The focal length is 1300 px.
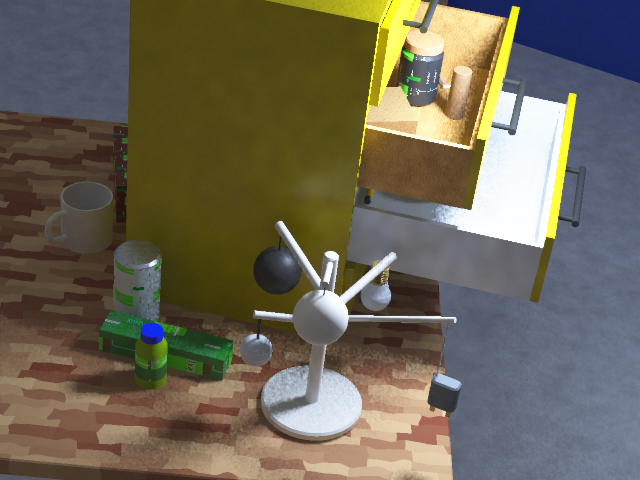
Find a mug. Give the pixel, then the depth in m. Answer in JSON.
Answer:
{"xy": [84, 218], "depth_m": 1.970}

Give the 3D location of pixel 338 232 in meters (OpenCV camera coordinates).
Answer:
(0.025, -0.010, 1.789)

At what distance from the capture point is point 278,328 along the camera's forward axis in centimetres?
191.2

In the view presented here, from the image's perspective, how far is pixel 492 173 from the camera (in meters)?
2.052

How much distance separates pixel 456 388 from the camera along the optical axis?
1646 millimetres

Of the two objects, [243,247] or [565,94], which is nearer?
[243,247]

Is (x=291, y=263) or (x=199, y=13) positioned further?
(x=291, y=263)

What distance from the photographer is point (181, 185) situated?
5.925 ft

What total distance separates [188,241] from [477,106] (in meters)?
0.482

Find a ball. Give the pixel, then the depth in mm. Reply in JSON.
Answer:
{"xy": [277, 270], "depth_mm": 1752}

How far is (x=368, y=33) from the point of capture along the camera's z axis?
1608 mm

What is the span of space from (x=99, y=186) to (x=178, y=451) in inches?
20.12

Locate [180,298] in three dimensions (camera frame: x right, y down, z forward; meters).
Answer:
(-0.206, 0.086, 1.923)

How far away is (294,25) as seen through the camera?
1626 millimetres

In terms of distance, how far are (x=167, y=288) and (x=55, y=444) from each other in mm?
326

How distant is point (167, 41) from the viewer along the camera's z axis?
168.1 cm

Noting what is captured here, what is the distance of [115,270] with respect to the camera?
5.994ft

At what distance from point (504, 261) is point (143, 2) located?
592 millimetres

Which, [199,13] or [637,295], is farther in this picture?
[637,295]
